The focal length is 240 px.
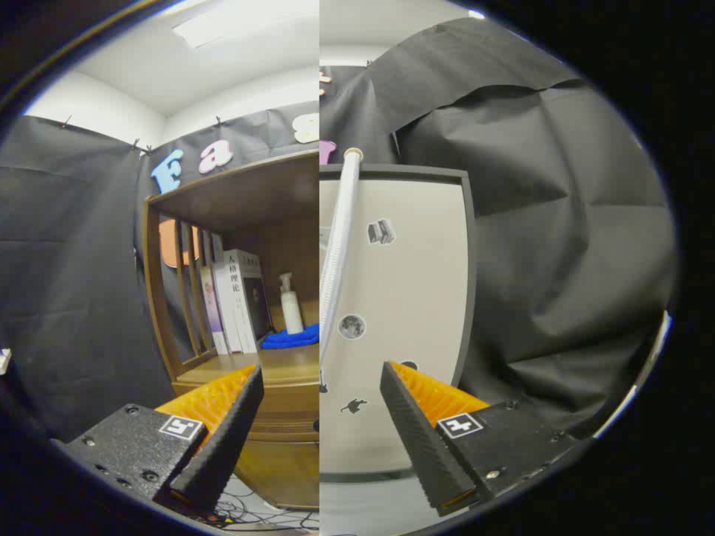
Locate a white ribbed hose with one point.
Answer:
(340, 239)

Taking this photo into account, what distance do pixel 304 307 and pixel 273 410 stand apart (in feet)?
1.294

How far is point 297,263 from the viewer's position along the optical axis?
0.668m

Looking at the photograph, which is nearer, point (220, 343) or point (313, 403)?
point (313, 403)

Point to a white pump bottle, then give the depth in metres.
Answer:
(290, 304), 0.600 metres

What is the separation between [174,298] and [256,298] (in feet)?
2.489

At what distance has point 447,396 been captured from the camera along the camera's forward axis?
92mm

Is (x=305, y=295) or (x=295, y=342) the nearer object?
(x=295, y=342)

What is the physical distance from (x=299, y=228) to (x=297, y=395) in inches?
20.88

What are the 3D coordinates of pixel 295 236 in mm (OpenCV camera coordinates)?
(-179, -106, 677)

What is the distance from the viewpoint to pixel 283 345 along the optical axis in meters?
0.498

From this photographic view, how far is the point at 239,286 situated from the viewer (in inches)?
19.05

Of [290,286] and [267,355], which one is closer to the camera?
[267,355]

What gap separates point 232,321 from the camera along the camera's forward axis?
1.559ft

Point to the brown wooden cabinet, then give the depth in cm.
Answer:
(288, 405), 28.3 cm

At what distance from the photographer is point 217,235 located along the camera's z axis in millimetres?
601

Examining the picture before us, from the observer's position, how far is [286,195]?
495mm

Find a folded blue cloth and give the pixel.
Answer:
(292, 338)

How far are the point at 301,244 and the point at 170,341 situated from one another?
18.23 inches

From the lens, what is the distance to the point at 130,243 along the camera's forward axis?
83.8cm

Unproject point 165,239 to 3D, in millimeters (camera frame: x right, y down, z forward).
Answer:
(-981, -178, 940)
